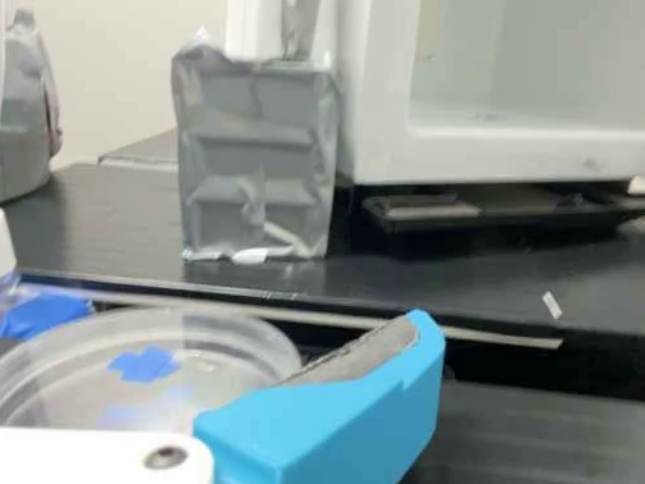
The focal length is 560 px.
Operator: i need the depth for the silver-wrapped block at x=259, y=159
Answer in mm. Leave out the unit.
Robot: 325
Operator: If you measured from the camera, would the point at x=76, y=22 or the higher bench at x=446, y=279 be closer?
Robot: higher bench at x=446, y=279
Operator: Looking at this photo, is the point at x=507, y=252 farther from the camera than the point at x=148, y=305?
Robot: Yes
